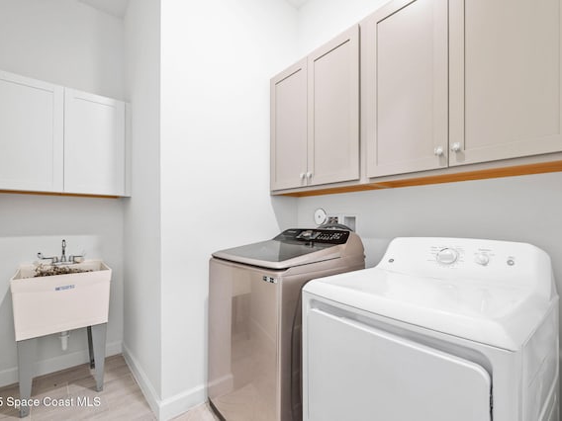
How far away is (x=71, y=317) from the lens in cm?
181

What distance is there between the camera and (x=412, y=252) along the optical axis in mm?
1331

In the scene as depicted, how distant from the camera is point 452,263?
1189 millimetres

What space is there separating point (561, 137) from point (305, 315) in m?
1.06

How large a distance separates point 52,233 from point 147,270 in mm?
978

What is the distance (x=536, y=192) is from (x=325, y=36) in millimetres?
1729

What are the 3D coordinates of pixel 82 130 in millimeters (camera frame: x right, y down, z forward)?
(-1485, -596, 2131)

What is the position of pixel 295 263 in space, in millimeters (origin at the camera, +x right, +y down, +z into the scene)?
(66, 243, 1299)

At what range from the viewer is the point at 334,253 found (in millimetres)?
1453

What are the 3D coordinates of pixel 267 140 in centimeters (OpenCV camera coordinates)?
(-10, -53, 216)

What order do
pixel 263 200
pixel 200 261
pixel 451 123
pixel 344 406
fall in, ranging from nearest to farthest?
pixel 344 406 < pixel 451 123 < pixel 200 261 < pixel 263 200

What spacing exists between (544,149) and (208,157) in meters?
1.63

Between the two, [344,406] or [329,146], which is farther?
[329,146]

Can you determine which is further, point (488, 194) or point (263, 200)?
point (263, 200)

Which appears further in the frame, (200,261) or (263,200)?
(263,200)

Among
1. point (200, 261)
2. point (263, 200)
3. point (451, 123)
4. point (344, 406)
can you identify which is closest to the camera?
point (344, 406)

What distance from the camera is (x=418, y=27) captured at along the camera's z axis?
1.26 m

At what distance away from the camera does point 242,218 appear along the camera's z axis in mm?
1996

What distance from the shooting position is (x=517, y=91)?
39.2 inches

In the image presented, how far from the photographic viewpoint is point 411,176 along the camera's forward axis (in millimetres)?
1326

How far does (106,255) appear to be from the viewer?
242 centimetres

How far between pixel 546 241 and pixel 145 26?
2.56m

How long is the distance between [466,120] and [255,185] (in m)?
1.34
